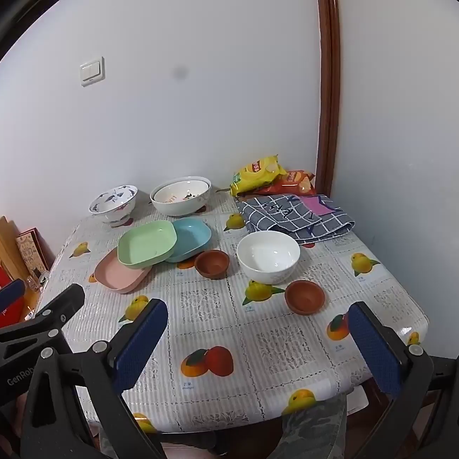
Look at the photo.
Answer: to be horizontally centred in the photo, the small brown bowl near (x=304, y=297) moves left.
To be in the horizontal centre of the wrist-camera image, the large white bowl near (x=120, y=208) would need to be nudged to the right.
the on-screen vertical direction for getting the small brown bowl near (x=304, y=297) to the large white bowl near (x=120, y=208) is up
